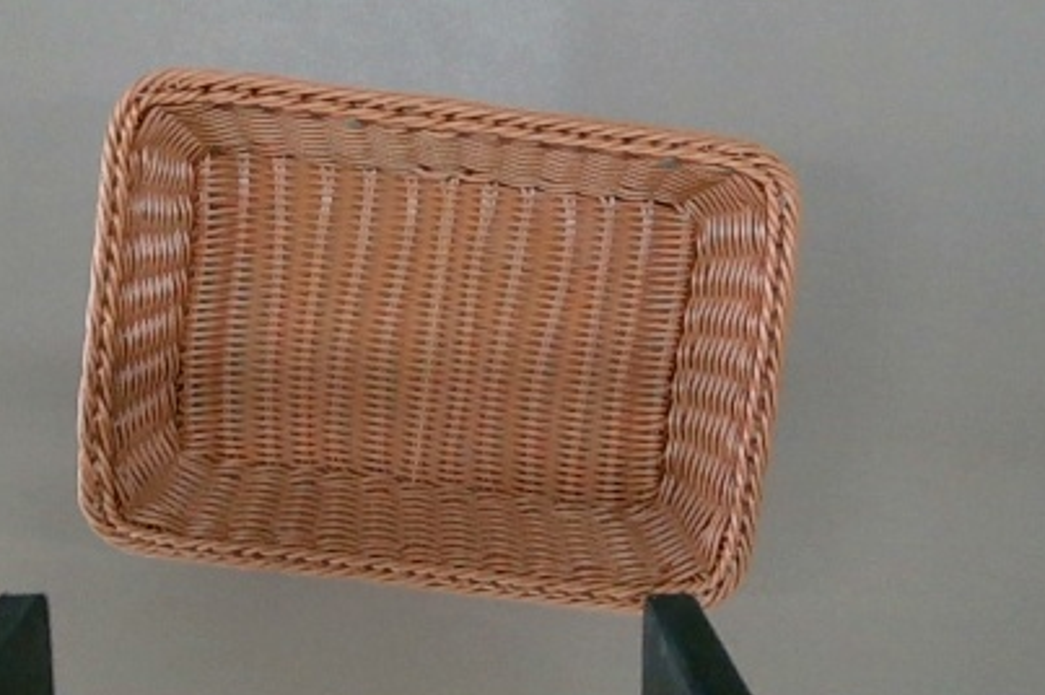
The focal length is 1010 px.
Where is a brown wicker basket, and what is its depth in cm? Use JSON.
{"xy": [447, 343], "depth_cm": 55.7}
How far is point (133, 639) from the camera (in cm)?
57.5
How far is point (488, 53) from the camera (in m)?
0.55
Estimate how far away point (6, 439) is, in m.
0.57
